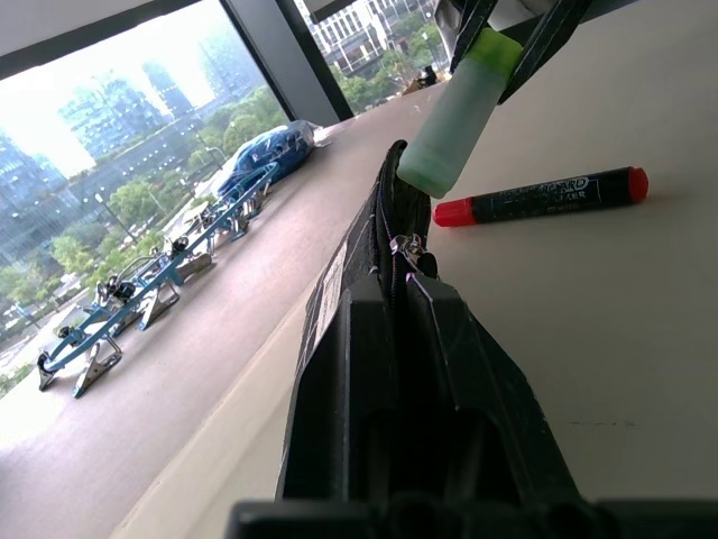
Q1. I want to know how far the spot at pixel (401, 257) is from the camera. Tell me briefly.
A1. Around 108mm.

Q2. I want to know how far the spot at pixel (228, 436) is from the camera. Tell me briefly.
A2. Around 231mm.

Q3. I want to know how far the spot at pixel (536, 228) is from the camera. Tell me briefly.
A3. Around 237mm.

Q4. I want to know how far the spot at pixel (385, 320) is from the camera. Tell me briefly.
A4. Around 70mm.

Q5. I want to know how far the spot at pixel (689, 481) is from the camera. Tell me briefly.
A5. Around 112mm.

Q6. I want to know how far the spot at pixel (441, 294) is from the camera. Tell me briefly.
A6. Around 77mm.

Q7. how far between the spot at pixel (536, 228) and the spot at pixel (385, 320)
Tell me briefly.
A7. ~191mm

Q8. The spot at pixel (689, 481) and the spot at pixel (228, 436): distance? Tell me briefly.
A8. ~196mm

